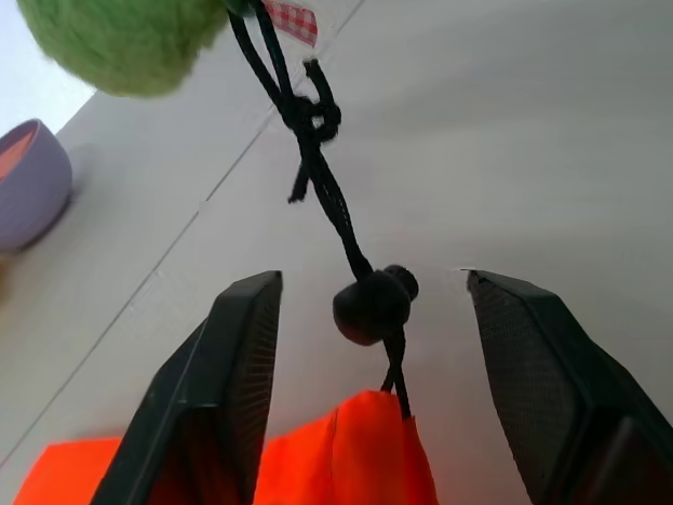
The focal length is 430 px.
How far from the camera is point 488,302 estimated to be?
0.307ft

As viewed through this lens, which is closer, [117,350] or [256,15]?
[256,15]

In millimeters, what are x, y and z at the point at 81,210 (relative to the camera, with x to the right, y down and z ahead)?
(-224, -37, 371)

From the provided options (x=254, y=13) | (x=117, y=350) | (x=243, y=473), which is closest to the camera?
(x=243, y=473)

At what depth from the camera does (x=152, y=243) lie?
28.1 centimetres

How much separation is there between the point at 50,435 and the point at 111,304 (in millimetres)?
78

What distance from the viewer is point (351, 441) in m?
0.112

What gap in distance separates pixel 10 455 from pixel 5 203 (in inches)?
7.64

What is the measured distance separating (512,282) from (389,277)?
2.9 centimetres

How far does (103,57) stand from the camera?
8.9 centimetres

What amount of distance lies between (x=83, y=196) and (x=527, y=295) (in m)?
0.412

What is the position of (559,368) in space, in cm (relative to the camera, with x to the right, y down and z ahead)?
(3.4, 1.8, 6.4)

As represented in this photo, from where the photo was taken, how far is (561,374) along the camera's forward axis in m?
0.063

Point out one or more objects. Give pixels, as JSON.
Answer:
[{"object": "black cord stopper", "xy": [369, 307]}]

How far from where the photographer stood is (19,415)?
0.246 meters

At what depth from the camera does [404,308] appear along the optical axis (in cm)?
10.3

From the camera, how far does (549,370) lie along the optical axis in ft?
0.217

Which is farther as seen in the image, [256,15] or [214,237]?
[214,237]
